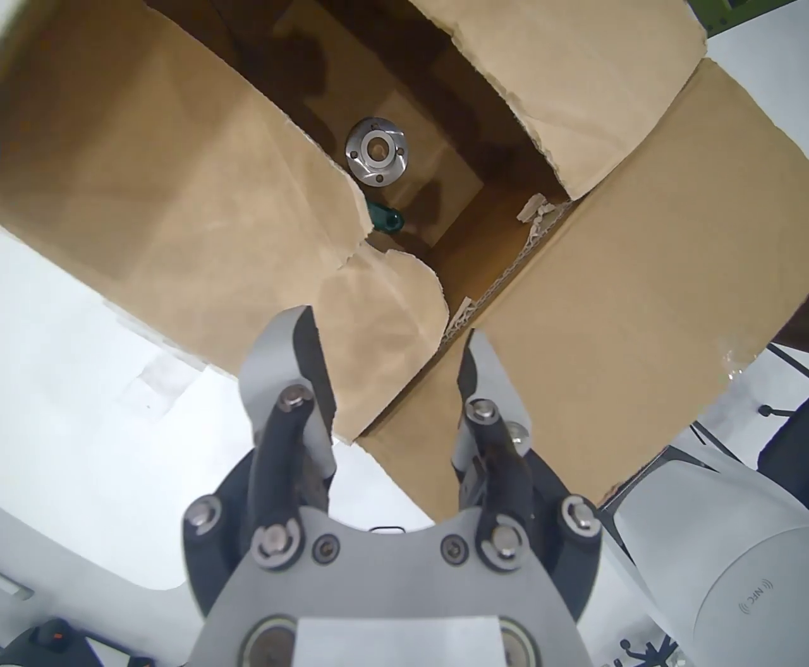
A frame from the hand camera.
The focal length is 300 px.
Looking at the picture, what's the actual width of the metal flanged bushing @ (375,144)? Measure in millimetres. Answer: Something like 56 millimetres.
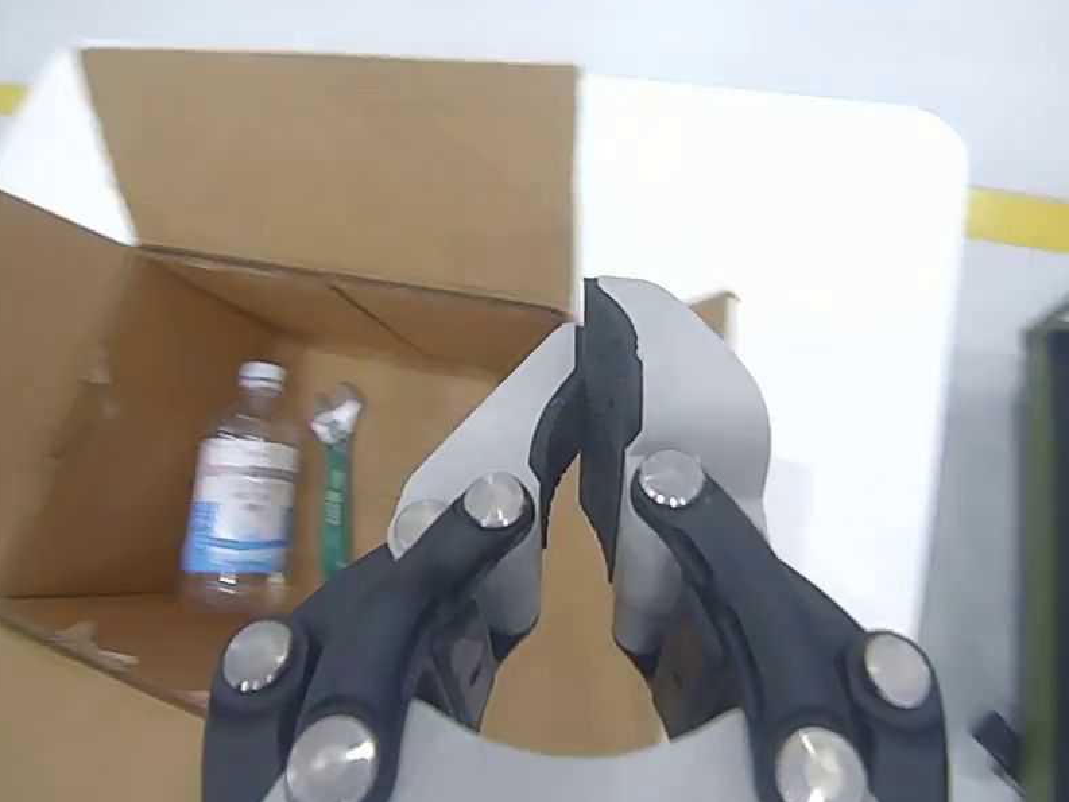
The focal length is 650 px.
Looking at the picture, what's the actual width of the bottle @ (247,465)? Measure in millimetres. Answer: Something like 65 millimetres.
